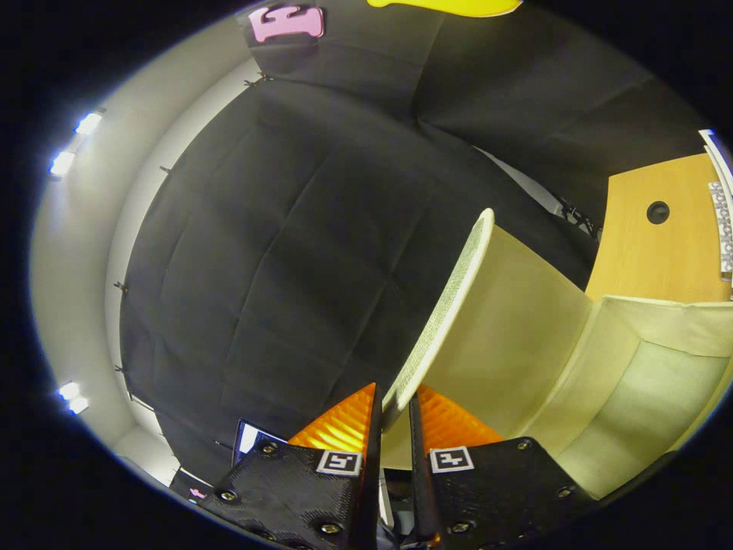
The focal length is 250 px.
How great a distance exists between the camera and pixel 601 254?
0.341 metres

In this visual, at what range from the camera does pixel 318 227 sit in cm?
76.1

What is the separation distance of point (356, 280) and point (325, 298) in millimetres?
113

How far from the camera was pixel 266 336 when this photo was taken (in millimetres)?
764

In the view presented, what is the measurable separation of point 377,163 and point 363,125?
0.643ft

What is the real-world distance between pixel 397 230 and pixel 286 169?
0.449 m

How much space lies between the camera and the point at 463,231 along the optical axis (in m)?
0.748

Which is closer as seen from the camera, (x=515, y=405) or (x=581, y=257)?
(x=515, y=405)

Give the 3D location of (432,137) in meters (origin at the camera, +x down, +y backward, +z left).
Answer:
(-0.553, -0.729, -0.212)

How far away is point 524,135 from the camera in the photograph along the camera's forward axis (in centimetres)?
49.1

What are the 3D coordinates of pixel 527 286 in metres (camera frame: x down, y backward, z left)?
(0.009, -0.164, -0.122)

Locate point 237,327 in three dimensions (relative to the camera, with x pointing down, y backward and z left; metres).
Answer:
(0.198, -0.764, 0.450)

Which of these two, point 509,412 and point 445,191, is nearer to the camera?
point 509,412

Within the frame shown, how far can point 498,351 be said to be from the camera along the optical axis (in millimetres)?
157

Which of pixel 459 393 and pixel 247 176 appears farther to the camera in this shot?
pixel 247 176

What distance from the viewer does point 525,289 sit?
0.536 feet

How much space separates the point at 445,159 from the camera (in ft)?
2.398

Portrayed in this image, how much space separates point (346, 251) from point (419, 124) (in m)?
0.587

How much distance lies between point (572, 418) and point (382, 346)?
2.114 feet

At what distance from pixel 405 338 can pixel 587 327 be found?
63.2cm

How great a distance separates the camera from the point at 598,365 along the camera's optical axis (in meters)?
0.156
